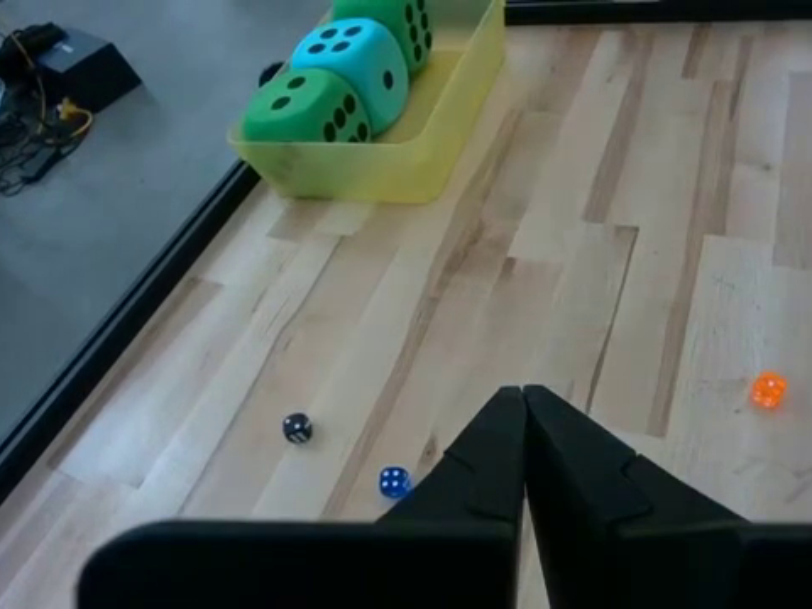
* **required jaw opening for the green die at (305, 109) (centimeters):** 9.2
